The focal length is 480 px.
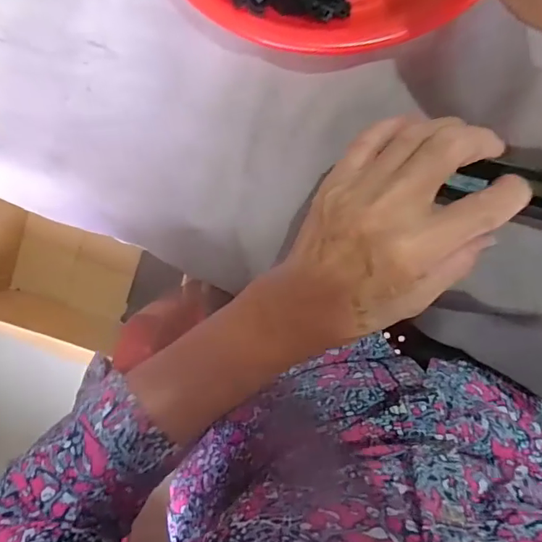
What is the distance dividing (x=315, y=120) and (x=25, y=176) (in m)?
0.22

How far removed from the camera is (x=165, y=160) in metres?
0.33

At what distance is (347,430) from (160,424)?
5.35 inches

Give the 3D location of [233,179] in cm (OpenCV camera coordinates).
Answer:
(-2.7, -6.2, 32.1)

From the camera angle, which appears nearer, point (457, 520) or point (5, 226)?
point (457, 520)

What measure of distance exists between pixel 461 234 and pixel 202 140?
178 millimetres

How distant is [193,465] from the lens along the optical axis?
405 millimetres

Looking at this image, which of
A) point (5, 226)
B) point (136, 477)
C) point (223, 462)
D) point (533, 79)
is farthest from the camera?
point (5, 226)

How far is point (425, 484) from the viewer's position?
0.27 m

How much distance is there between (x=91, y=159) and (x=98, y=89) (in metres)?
0.05

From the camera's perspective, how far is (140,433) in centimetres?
26.6

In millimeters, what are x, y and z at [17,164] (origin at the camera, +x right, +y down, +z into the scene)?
(-187, -78, 334)

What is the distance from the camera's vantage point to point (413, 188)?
224mm

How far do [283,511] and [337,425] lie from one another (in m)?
0.11

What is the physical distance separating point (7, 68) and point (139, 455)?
28.3cm

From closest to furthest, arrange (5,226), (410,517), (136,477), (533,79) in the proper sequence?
(410,517) < (136,477) < (533,79) < (5,226)

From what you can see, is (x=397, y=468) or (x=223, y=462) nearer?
(x=397, y=468)

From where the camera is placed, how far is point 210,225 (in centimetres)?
33.2

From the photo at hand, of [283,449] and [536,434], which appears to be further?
[536,434]

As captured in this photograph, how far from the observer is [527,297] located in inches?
14.10

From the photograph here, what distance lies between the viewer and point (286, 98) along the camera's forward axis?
0.32 m

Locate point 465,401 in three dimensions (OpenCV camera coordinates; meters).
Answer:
(0.144, 0.098, 0.377)

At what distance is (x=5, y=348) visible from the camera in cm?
114.0
